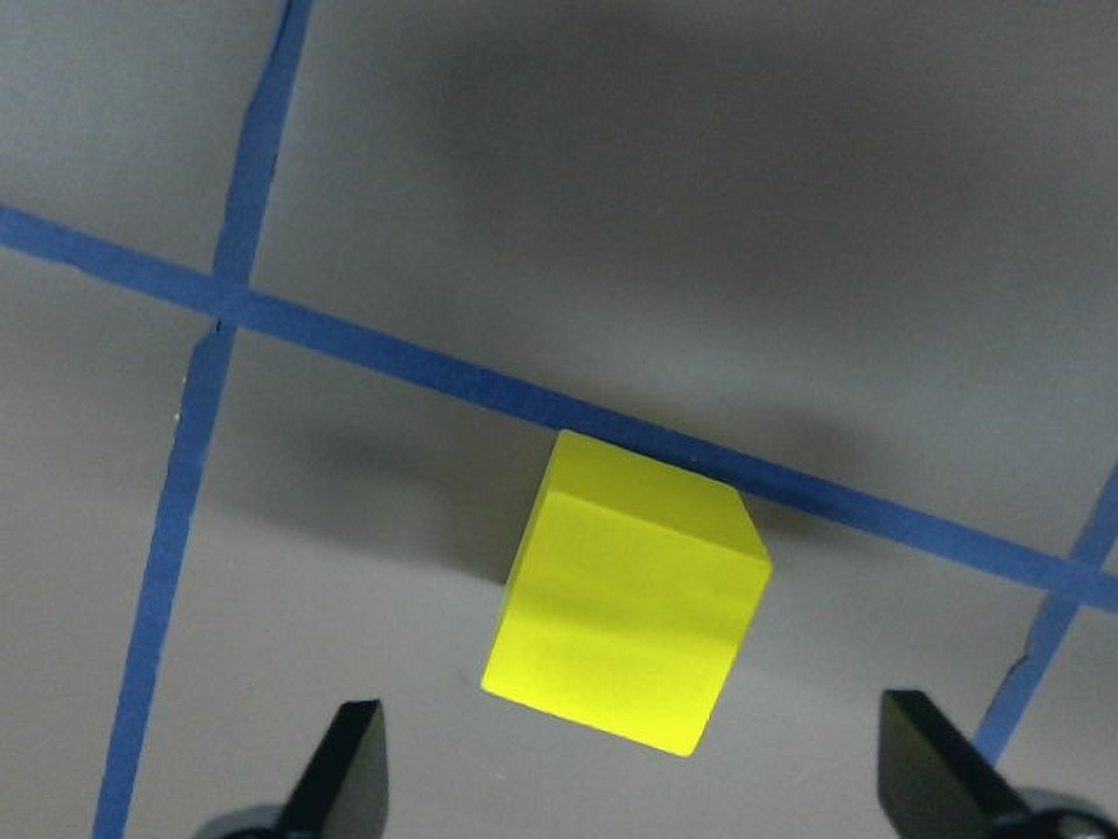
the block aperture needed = 2.0 inches
